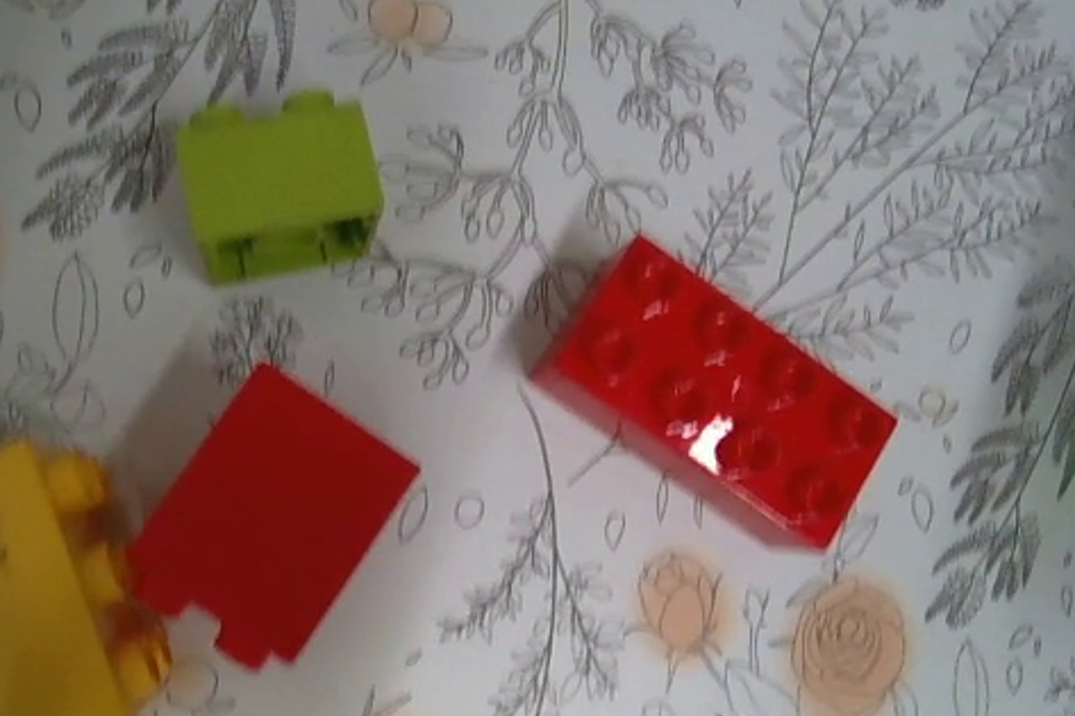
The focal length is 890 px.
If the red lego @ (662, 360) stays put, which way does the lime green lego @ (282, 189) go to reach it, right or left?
Right
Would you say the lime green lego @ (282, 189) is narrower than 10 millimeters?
No
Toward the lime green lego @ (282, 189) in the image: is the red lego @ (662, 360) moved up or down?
Up
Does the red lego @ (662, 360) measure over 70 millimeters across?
No
